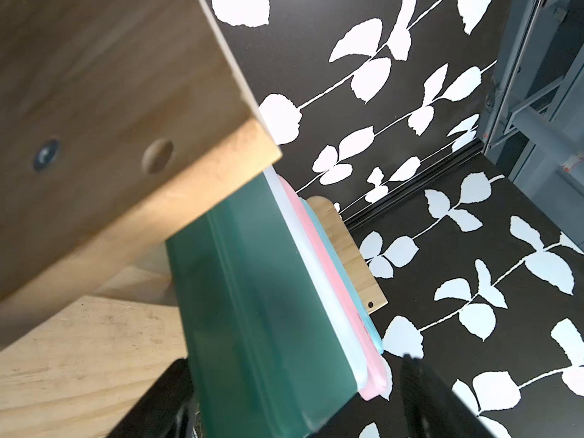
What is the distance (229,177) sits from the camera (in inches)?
2.60

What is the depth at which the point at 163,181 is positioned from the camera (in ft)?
0.205

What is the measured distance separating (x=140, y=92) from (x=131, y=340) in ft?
1.084

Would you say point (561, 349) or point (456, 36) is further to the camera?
point (561, 349)

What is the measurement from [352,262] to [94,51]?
384 millimetres

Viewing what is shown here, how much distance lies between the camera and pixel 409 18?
1.386 ft

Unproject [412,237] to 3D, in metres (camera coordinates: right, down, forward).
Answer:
(0.353, 0.050, 0.807)

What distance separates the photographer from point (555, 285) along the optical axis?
2.074 ft

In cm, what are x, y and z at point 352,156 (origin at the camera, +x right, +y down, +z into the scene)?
(14.0, -13.6, 63.6)

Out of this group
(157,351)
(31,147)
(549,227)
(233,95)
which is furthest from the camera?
(549,227)

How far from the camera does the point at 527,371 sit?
1.990 ft

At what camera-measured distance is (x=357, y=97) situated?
0.508m

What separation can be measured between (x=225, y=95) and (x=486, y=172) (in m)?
0.927

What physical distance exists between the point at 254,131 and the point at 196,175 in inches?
0.60

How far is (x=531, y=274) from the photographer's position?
2.160 feet

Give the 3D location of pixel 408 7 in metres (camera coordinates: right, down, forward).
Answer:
(0.177, -0.299, 0.408)

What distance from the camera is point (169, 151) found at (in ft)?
0.213

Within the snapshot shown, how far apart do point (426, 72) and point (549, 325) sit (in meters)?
0.595

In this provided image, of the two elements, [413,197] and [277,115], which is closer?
[277,115]

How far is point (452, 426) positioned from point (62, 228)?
0.103 meters

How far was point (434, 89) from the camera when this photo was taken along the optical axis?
567mm

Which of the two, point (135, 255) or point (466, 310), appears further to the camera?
point (466, 310)

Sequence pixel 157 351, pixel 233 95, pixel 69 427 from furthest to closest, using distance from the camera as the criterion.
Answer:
pixel 157 351, pixel 69 427, pixel 233 95
